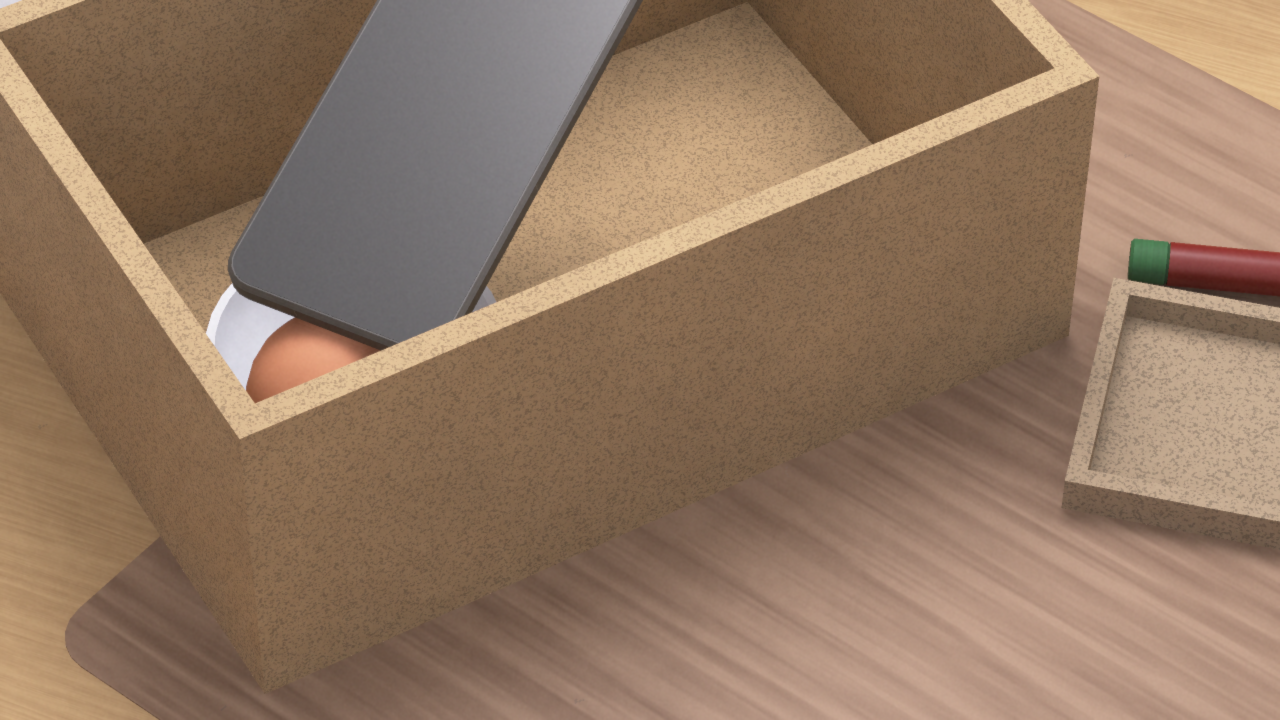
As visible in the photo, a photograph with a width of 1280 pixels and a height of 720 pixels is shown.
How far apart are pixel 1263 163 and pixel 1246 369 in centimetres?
10.0

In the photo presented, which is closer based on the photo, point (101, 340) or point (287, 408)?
point (287, 408)

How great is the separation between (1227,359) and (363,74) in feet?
0.99

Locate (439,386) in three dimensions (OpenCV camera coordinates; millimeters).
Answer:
(-59, 8, 1251)

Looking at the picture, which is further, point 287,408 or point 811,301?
point 811,301

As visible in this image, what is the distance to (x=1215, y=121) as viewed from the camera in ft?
4.85

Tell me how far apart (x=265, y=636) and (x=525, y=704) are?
0.08 m

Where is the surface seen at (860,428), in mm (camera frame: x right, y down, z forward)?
(72, 22, 1382)

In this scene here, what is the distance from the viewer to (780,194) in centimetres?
128.6

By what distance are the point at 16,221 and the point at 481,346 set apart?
0.638ft

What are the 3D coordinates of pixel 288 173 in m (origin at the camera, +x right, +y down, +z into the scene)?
(-0.109, -0.058, 1.315)

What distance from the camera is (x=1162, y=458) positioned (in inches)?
53.93

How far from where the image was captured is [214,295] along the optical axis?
141.6 cm

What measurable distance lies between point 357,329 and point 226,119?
0.15m

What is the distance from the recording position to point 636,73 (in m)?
1.49

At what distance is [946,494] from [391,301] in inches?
7.83

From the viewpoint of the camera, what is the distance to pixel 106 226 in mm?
1275

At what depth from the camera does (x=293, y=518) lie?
125.6 centimetres

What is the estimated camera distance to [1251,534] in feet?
4.42

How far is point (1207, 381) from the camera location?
1393 millimetres
